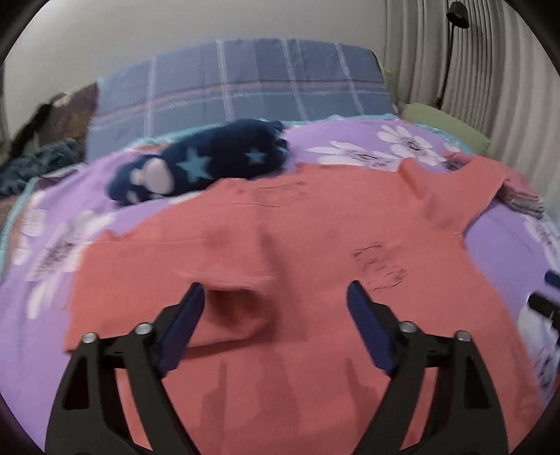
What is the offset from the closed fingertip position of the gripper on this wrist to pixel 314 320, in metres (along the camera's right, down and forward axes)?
(0.029, 0.038, 0.026)

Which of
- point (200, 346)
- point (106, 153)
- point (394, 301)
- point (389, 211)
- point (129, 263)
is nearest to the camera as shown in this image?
point (200, 346)

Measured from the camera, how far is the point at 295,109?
2.690ft

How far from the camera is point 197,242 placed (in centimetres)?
21.3

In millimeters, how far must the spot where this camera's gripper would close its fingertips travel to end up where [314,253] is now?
86

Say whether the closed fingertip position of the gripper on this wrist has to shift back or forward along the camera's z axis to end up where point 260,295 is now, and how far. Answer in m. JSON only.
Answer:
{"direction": "forward", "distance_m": 0.031}

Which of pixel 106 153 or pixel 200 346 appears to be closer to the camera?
pixel 200 346

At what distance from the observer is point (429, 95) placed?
2.957ft

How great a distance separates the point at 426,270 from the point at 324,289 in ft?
0.377

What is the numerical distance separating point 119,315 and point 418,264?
0.293 m

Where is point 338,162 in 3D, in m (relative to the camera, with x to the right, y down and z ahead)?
(0.102, -0.110, 0.340)

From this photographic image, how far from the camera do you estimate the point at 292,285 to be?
0.182 metres

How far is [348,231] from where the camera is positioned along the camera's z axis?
0.227m

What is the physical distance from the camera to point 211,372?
12.1 cm

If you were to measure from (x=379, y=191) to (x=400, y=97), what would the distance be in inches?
55.40

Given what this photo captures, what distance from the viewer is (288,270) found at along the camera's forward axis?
0.193 metres

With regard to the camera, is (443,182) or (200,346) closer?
(200,346)

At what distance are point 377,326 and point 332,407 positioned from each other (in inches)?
3.22

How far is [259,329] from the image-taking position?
5.85 inches

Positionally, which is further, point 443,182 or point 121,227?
point 443,182

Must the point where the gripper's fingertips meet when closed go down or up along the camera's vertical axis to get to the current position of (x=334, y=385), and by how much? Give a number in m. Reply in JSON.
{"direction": "down", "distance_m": 0.071}

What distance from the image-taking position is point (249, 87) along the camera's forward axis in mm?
749

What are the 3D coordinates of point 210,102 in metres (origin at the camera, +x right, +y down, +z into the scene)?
(-0.260, -0.483, 0.704)

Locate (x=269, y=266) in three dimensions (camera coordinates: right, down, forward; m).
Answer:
(-0.008, 0.035, 0.194)

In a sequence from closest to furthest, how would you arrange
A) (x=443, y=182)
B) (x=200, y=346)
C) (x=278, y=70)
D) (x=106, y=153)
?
1. (x=200, y=346)
2. (x=443, y=182)
3. (x=106, y=153)
4. (x=278, y=70)

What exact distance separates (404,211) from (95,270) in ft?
1.266

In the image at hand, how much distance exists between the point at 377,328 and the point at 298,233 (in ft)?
0.515
